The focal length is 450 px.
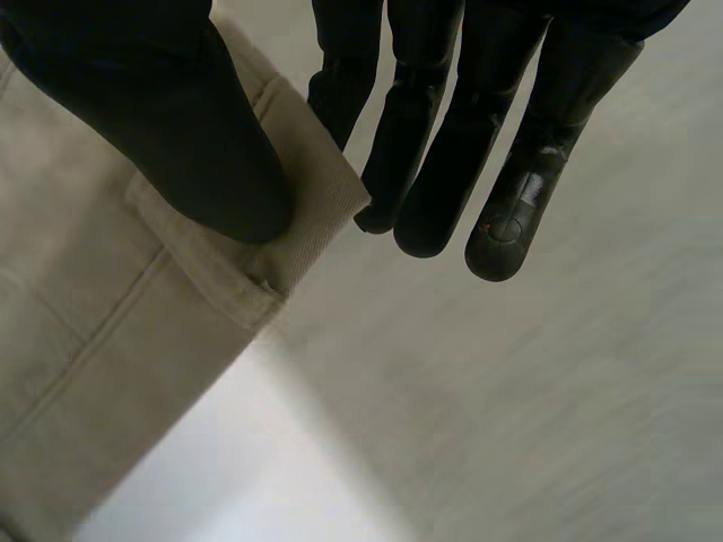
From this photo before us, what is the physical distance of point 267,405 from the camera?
2.135ft

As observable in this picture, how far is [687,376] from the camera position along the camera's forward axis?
1.742 ft

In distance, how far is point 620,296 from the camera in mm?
549

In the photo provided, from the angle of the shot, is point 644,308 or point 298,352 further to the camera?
point 298,352

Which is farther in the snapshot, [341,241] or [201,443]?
[341,241]

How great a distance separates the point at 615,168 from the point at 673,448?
13.79 inches

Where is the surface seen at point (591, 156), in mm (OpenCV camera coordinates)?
(295, -140, 558)

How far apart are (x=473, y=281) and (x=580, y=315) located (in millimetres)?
138

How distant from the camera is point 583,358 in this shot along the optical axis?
0.561 metres

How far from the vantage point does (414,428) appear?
2.019 ft

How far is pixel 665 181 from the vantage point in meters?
0.536

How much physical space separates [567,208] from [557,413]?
0.264m

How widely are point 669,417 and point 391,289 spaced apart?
0.375 meters

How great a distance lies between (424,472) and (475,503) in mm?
76

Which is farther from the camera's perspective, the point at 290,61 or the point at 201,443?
the point at 290,61

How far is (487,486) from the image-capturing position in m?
0.592

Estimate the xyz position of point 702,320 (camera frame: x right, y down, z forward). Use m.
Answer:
(0.412, 0.063, 0.527)

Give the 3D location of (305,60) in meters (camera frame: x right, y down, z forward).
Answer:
(-0.076, -0.305, 0.653)

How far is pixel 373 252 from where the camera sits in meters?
0.628

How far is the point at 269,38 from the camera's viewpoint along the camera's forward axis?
2.190ft

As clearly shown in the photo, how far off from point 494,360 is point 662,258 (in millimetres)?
239
